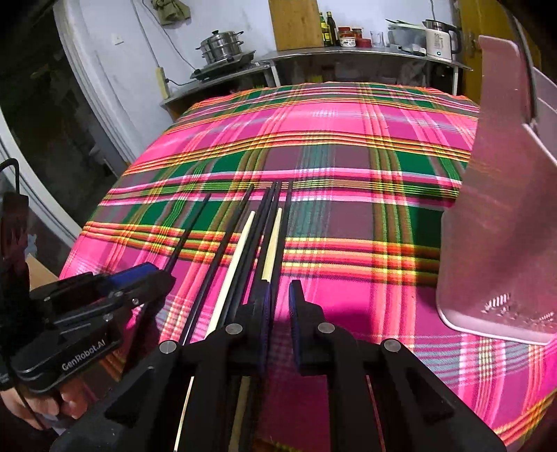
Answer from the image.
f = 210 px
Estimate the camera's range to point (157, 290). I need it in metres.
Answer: 0.138 metres.
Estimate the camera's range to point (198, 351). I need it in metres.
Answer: 0.067 metres.
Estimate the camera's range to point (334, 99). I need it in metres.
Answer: 0.292 metres.
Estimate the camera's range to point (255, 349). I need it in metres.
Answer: 0.069 metres.
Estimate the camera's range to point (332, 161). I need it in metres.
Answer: 0.190 metres.
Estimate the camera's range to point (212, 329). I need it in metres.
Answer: 0.124 metres.
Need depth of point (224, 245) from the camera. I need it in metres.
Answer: 0.164 metres.
